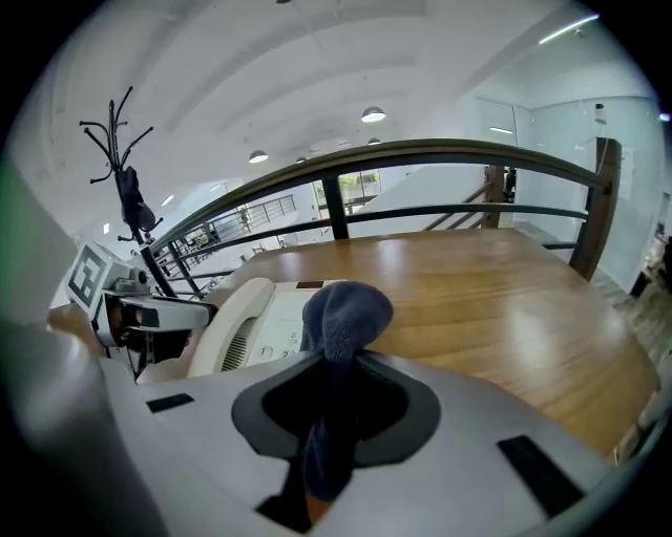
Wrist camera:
[INFO] the white plastic desk telephone at pixel <236, 321> distance to camera: 16cm.
[INFO] the spot at <338, 245> range from camera: 53cm.
[INFO] depth at the spot at <454, 143>: 37cm.
[INFO] distance from camera to the spot at <276, 384>: 6cm.
